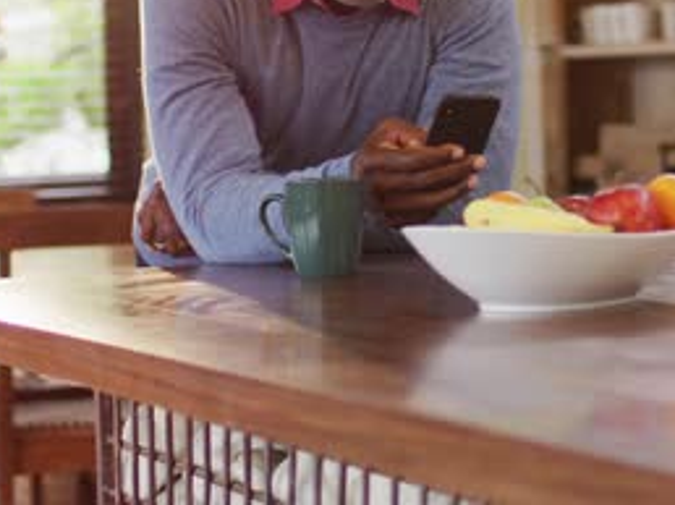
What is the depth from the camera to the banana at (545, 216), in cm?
172.1
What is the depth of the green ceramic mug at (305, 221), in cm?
207.0
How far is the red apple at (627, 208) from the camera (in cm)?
177.1
